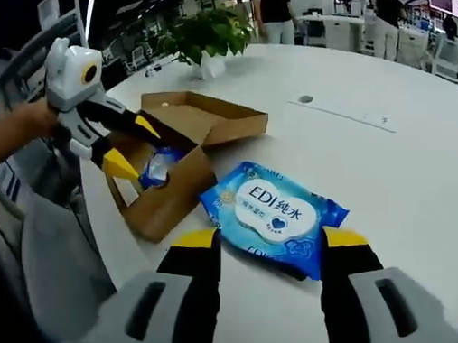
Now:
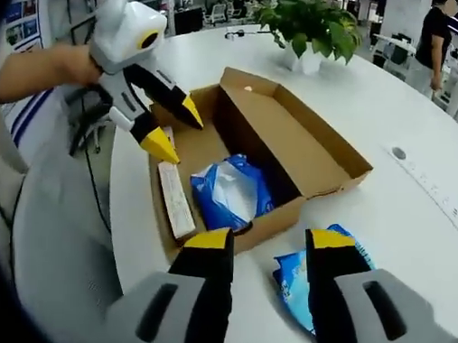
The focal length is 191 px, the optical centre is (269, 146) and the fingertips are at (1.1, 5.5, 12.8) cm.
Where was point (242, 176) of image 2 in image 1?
[166, 156]
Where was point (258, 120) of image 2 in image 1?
[175, 122]
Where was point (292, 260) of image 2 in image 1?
[209, 194]
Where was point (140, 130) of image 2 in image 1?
[98, 154]
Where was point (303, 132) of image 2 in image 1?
[212, 116]
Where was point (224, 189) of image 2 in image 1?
[157, 171]
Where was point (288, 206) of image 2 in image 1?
[190, 156]
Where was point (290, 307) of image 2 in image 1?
[225, 236]
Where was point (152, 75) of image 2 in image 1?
[102, 105]
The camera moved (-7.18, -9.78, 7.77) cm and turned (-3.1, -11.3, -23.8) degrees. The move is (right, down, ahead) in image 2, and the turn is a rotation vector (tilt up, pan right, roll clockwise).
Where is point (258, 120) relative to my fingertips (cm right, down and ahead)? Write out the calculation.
Same point in image 1: (175, 122)
Lens distortion: too large to triangulate
Depth by eye ≈ 30.1 cm
Right of the camera = (x − centre x) × depth ÷ focal length = (258 − 269) × 30.1 ÷ 191 = -1.7 cm
Down from the camera = (y − centre y) × depth ÷ focal length = (120 − 146) × 30.1 ÷ 191 = -4.1 cm
From the fingertips = (right, down, depth) − fingertips = (-1.7, -4.1, 30.1) − (1.1, 5.5, 12.8) = (-2.8, -9.6, 17.3) cm
Would closing now pinch that exact spot? no
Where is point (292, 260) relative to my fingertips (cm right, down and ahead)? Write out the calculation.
Same point in image 1: (209, 194)
Lens distortion: too large to triangulate
Depth by eye ≈ 17.7 cm
Right of the camera ≈ 2.4 cm
Down from the camera ≈ 12.2 cm
From the fingertips = (right, down, depth) − fingertips = (2.4, 12.2, 17.7) − (1.1, 5.5, 12.8) = (1.3, 6.7, 4.9) cm
Would closing now pinch that exact spot? no
